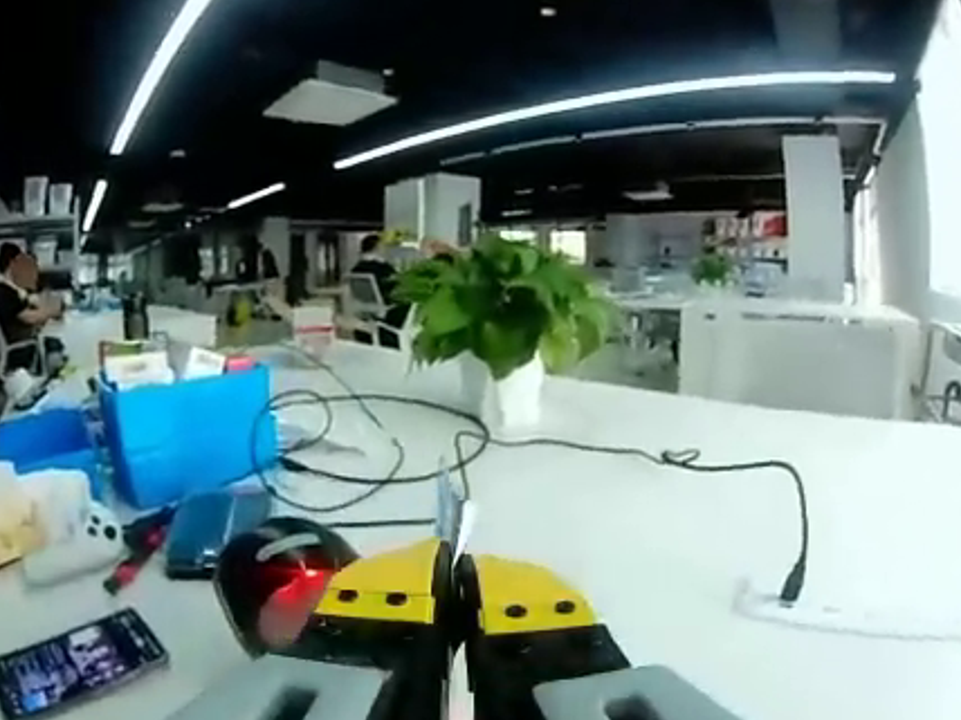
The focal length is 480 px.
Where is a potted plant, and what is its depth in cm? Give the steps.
Location: (506, 308)
Edge pixels: (435, 259), (559, 369)
Apparent size = √((559 − 435)² + (369 − 259)²) = 166 px
Real size ≈ 25.8 cm
Distance from the camera = focal length × real size ÷ apparent size = 480 × 25.8 ÷ 166 = 74.6 cm
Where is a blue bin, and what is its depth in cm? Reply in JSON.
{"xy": [176, 436], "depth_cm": 46.8}
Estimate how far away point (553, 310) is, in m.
0.688
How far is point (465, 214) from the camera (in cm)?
537.9
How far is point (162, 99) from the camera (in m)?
3.400
